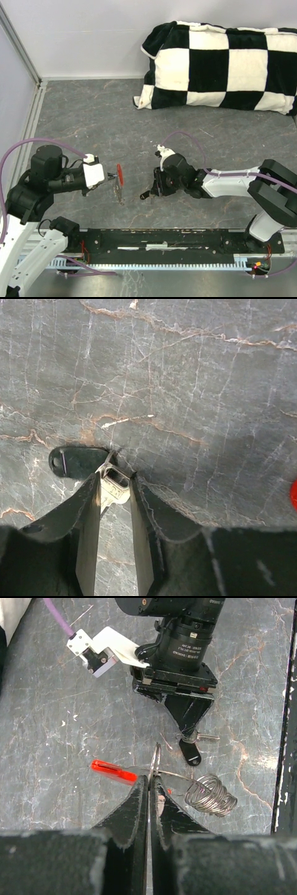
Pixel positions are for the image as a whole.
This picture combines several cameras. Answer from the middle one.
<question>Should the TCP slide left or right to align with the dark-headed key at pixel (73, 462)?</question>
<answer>left</answer>
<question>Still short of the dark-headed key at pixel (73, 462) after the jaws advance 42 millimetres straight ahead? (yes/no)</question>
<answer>no</answer>
